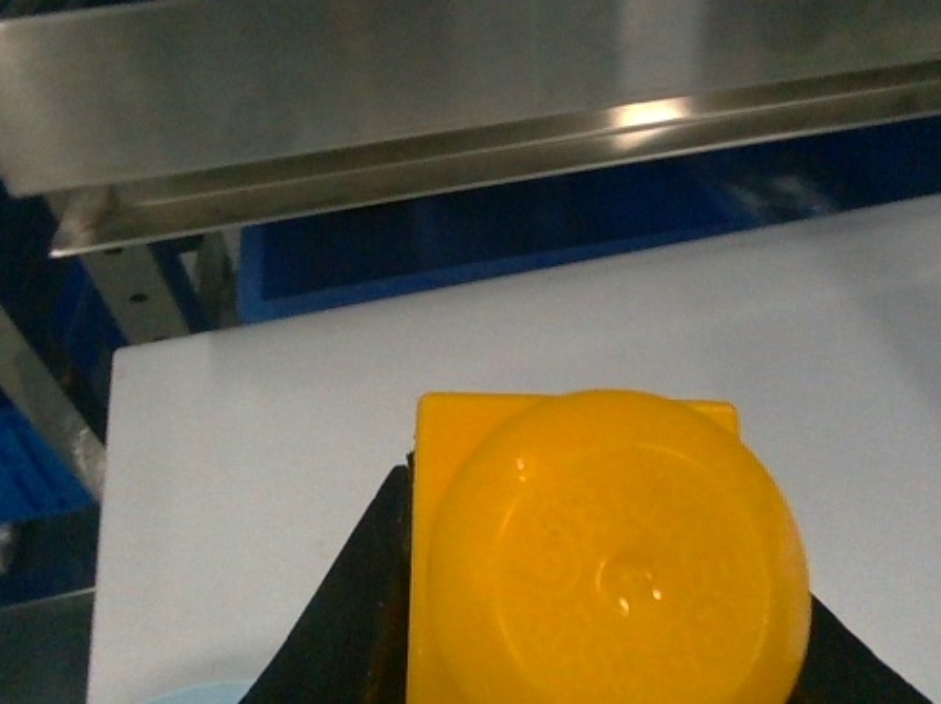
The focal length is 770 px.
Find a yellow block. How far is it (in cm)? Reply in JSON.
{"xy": [610, 602], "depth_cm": 6.1}
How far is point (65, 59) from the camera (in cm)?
26.7
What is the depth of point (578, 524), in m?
0.06
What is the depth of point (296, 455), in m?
0.35
